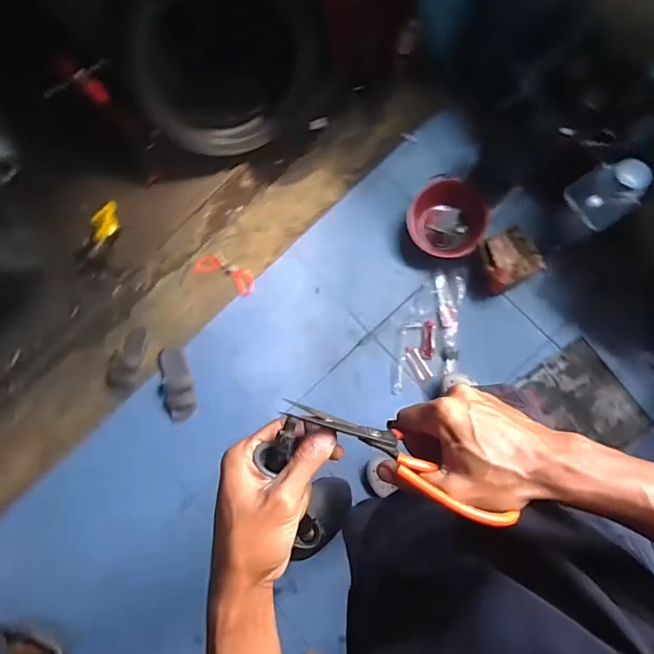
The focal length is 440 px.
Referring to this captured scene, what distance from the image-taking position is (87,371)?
1598 millimetres

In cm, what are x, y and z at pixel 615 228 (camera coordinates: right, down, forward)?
(86.7, -29.6, 133.4)

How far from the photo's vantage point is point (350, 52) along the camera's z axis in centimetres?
145.8

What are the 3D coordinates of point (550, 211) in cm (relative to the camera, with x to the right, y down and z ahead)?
(70.8, -36.8, 140.7)

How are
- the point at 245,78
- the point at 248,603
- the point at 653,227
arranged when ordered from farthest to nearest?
1. the point at 245,78
2. the point at 653,227
3. the point at 248,603

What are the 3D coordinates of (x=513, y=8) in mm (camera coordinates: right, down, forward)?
(497, -851, 1186)

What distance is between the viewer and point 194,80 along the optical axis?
1400 mm

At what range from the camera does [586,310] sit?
1.483 metres

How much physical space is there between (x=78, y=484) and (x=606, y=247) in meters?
2.011

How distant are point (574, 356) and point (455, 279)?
17.60 inches

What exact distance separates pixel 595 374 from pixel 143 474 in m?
1.610

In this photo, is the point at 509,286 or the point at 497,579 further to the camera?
the point at 509,286

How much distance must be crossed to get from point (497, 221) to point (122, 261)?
143.8 centimetres

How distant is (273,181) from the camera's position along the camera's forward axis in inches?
66.75

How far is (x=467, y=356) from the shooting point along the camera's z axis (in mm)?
1468

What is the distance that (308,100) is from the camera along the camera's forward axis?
156.1 centimetres

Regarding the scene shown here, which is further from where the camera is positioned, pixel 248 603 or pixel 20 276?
pixel 20 276

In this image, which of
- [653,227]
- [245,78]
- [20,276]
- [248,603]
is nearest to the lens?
[248,603]

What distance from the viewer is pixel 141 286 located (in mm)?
1624

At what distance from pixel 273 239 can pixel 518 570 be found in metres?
1.393

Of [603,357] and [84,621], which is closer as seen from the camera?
[603,357]

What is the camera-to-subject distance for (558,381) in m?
1.424

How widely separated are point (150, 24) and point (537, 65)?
43.08 inches
